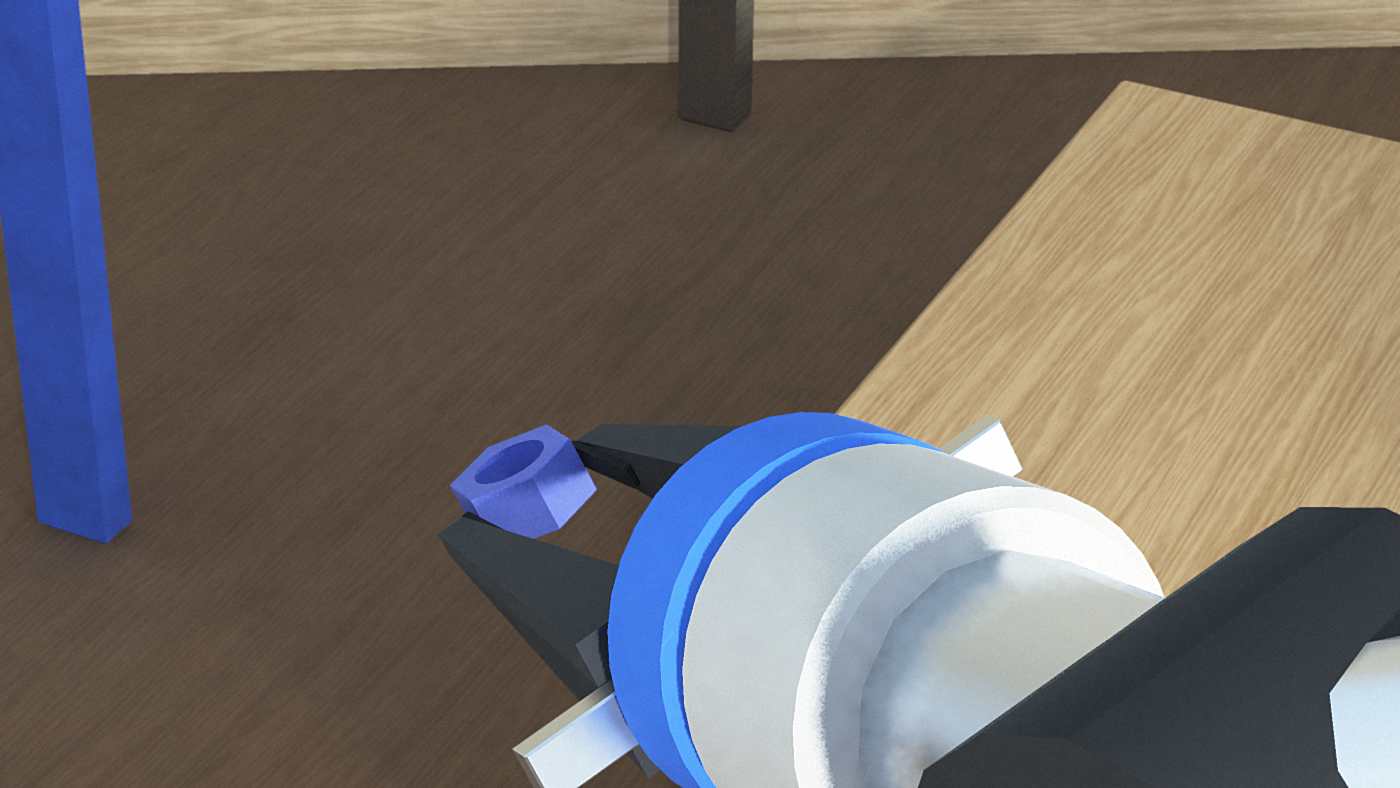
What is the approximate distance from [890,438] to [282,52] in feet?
7.746

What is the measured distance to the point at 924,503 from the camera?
0.524m

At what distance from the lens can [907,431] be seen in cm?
162.4

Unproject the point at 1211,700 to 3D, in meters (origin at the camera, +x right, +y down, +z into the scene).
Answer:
(0.070, 0.042, 0.439)

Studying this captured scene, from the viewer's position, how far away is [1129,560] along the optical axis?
21.17 inches

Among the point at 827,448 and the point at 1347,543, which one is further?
the point at 827,448

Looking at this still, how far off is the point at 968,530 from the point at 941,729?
40 mm

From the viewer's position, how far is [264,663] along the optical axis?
2151 millimetres

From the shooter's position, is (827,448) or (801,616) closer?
(801,616)

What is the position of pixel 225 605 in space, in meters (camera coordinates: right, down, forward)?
(-0.326, 0.145, 2.205)

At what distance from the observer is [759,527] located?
1.793ft

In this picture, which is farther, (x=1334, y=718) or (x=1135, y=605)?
(x=1135, y=605)

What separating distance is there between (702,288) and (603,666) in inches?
78.16

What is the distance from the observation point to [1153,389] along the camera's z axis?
65.35 inches

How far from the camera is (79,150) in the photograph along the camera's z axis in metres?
2.107

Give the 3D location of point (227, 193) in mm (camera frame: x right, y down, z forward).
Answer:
(-396, -168, 2694)

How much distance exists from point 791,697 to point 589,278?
207.2cm

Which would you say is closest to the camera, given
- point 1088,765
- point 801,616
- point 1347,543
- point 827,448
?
point 1088,765

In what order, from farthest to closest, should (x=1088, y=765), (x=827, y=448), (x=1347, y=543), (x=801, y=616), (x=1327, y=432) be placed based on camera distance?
1. (x=1327, y=432)
2. (x=827, y=448)
3. (x=801, y=616)
4. (x=1347, y=543)
5. (x=1088, y=765)

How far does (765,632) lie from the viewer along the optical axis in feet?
1.734

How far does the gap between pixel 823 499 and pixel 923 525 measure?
26 mm

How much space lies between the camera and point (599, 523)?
2.293m

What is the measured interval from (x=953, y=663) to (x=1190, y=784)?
3.16 inches
